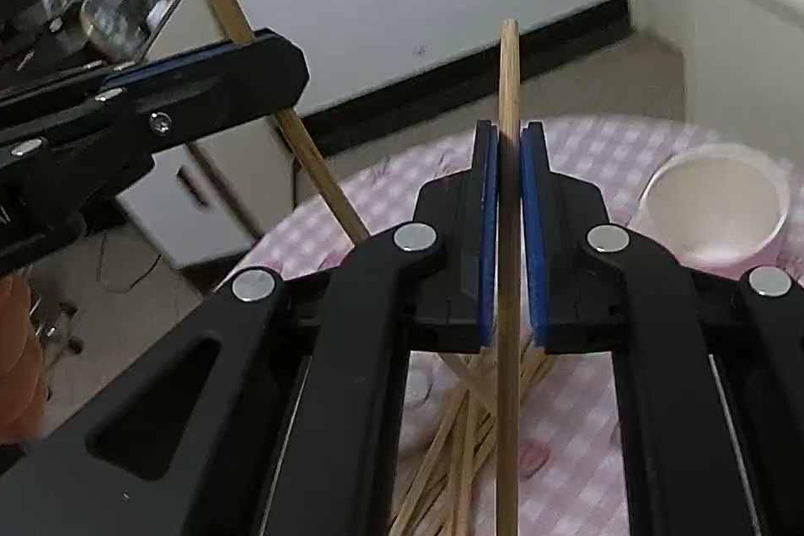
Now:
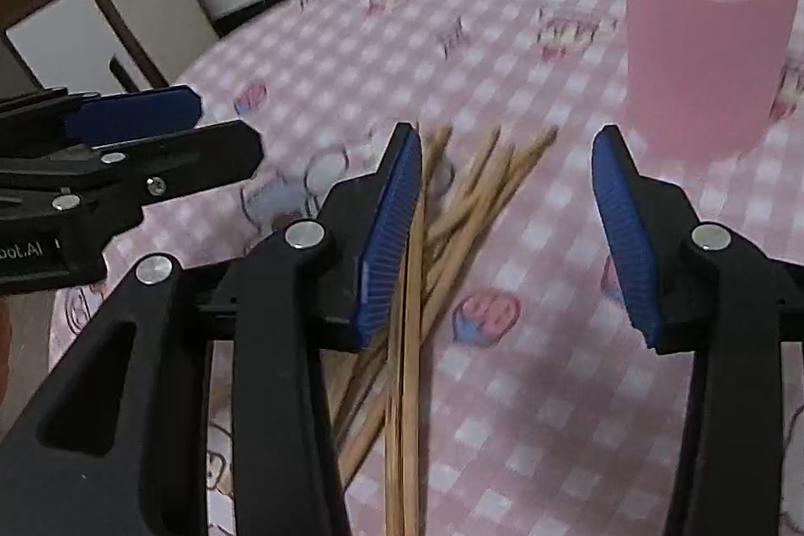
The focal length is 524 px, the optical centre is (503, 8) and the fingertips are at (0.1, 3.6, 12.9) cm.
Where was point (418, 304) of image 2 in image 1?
[472, 449]
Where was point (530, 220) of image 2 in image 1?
[561, 389]
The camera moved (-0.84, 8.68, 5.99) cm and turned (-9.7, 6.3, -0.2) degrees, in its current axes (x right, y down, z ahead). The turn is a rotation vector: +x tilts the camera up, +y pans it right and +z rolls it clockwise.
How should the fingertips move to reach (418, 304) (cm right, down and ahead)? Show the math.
Match in image 1: (472, 449)
Lens distortion: too large to triangulate
Depth ≈ 19.7 cm
Right of the camera ≈ -3.7 cm
Down from the camera ≈ 12.7 cm
Offset = (right, down, depth) − fingertips = (-3.7, 12.7, 19.7) − (0.1, 3.6, 12.9) = (-3.8, 9.1, 6.8) cm
Between the fingers? no
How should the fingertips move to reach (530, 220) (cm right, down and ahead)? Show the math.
Match in image 1: (561, 389)
Lens distortion: too large to triangulate
Depth ≈ 23.7 cm
Right of the camera ≈ 1.3 cm
Down from the camera ≈ 10.2 cm
Offset = (right, down, depth) − fingertips = (1.3, 10.2, 23.7) − (0.1, 3.6, 12.9) = (1.2, 6.6, 10.8) cm
Between the fingers? no
